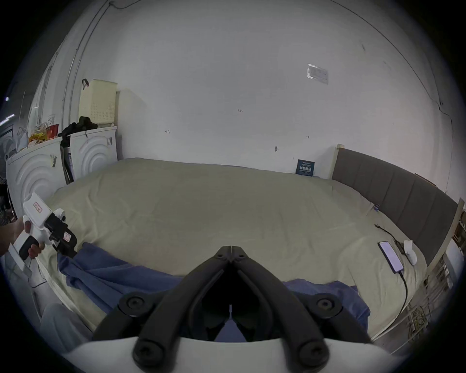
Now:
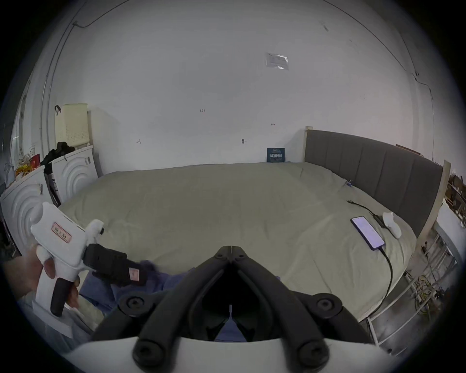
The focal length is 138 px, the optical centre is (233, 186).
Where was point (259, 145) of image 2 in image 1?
[290, 155]
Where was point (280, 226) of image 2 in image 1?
[322, 243]
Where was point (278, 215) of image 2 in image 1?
[318, 231]
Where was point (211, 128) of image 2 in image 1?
[246, 130]
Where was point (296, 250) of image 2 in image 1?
[337, 268]
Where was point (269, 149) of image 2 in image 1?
[299, 161]
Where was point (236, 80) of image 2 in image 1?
[277, 86]
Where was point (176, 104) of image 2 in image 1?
[213, 99]
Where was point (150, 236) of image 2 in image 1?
[185, 239]
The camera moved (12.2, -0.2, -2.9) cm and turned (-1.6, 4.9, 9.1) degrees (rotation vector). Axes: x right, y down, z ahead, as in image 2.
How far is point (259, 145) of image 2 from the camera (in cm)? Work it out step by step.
In image 1: (290, 155)
Lens distortion: too large to triangulate
Estimated depth ≈ 117.8 cm
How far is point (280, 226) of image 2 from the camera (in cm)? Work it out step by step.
In image 1: (322, 243)
Lens distortion: too large to triangulate
Estimated depth ≈ 40.7 cm
